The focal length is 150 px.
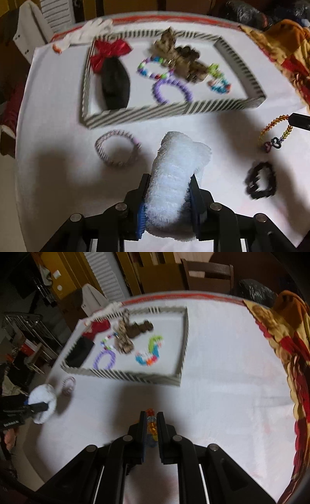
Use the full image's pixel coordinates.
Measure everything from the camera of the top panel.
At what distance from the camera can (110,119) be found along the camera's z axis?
206mm

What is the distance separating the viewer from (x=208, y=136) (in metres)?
0.23

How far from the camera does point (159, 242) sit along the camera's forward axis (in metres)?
0.15

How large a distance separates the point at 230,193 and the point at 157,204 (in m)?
0.16

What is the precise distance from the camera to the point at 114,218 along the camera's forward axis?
0.06 meters

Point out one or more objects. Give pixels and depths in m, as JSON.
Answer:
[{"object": "counter", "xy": [219, 141], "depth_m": 0.226}, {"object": "red bow", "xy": [110, 51], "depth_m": 0.282}]

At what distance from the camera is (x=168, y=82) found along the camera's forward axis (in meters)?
0.27

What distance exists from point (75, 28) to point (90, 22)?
5.4 cm

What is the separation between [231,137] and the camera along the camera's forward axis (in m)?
0.23

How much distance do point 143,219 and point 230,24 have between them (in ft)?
2.51

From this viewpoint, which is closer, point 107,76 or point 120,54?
point 107,76

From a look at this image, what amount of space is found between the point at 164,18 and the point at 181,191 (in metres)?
0.55

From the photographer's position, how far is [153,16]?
445 mm

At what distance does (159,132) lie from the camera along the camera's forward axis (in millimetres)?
224

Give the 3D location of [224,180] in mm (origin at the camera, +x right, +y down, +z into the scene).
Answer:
(102, 79, 196)

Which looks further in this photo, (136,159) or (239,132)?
(239,132)

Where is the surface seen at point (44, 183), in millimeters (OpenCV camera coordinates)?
(-169, 79, 171)

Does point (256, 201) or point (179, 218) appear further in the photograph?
point (256, 201)
